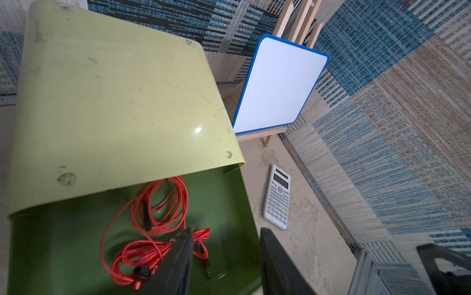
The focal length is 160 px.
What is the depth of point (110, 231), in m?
0.164
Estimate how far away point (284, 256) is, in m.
0.073
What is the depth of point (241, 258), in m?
0.210
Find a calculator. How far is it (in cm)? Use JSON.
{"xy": [277, 197], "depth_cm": 47.5}
